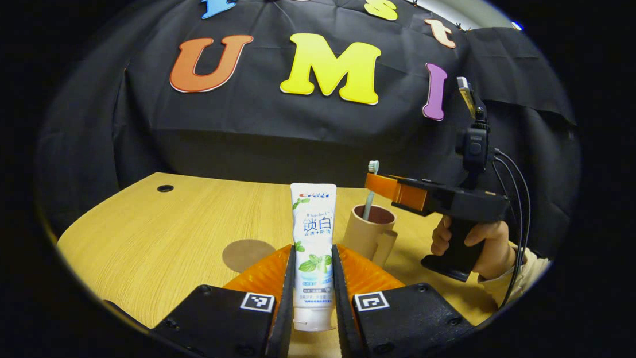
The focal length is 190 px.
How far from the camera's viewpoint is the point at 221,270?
0.665 feet

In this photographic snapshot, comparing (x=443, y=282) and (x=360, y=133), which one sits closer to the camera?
(x=443, y=282)

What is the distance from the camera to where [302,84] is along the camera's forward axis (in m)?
0.509

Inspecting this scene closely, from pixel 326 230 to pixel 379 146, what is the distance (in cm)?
56.7

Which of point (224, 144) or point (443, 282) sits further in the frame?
point (224, 144)

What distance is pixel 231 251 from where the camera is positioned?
248mm

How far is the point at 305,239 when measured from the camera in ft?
0.418

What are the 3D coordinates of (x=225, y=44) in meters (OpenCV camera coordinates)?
(-0.314, -0.513, 0.397)

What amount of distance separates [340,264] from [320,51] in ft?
2.193

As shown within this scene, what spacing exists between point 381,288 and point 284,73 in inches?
24.56

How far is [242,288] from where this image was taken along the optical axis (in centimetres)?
7.7

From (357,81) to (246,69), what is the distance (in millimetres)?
377

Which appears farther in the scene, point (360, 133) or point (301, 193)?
point (360, 133)

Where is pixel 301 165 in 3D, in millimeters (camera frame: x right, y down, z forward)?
(-53, -48, 592)

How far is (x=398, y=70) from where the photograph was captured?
0.557m

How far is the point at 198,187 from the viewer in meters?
0.454

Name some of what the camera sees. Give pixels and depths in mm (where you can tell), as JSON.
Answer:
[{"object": "toothpaste", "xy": [313, 243], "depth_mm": 126}, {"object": "round brown coaster", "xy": [248, 253], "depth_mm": 254}, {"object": "beige cup", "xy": [368, 234], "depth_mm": 225}, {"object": "toothbrush", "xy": [368, 207], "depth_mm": 251}, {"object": "desk", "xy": [139, 237]}]

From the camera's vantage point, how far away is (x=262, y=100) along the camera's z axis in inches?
19.56
